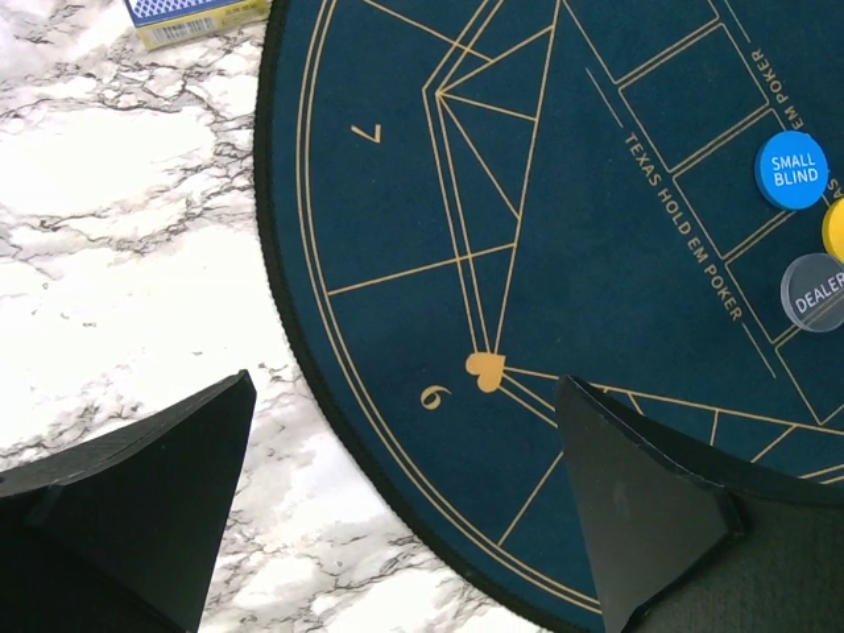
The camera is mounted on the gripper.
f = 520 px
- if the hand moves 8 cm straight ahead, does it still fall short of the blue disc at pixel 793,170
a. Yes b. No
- a
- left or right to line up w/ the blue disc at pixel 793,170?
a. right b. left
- a
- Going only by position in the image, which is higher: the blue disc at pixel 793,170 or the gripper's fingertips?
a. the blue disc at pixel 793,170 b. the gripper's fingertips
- a
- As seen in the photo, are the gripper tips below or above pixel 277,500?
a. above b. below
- a
